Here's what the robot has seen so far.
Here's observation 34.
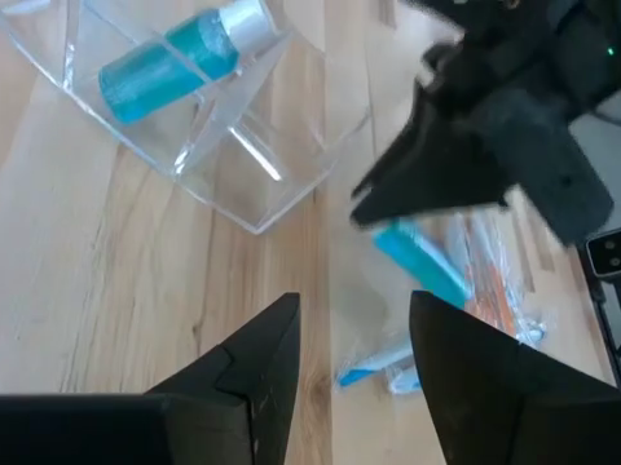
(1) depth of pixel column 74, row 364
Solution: Roughly 17.8 centimetres.
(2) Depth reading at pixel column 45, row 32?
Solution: Roughly 23.0 centimetres.
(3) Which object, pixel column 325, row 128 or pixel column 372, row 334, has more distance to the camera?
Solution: Pixel column 325, row 128.
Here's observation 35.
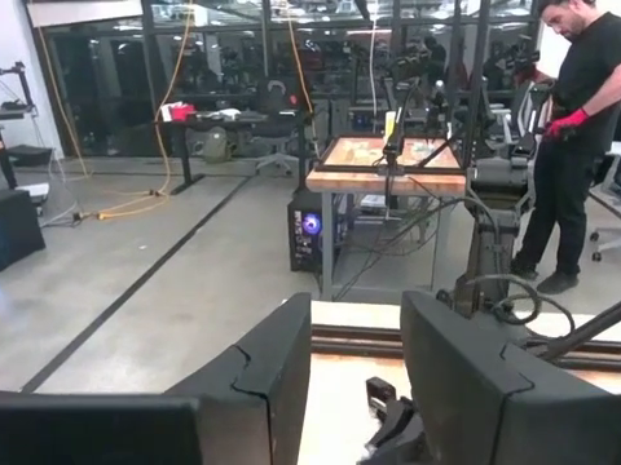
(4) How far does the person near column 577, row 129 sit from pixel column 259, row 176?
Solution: Roughly 341.4 centimetres.
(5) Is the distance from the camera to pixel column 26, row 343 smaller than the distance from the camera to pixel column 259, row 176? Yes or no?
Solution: Yes.
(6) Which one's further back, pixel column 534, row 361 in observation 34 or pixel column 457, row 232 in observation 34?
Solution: Pixel column 457, row 232 in observation 34.
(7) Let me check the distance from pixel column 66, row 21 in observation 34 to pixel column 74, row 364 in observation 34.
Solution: Roughly 18.9 centimetres.
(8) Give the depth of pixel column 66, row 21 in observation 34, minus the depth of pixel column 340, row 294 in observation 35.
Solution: -222.1 centimetres.
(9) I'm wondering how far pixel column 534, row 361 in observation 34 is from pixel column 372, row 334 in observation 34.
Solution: Roughly 20.1 centimetres.
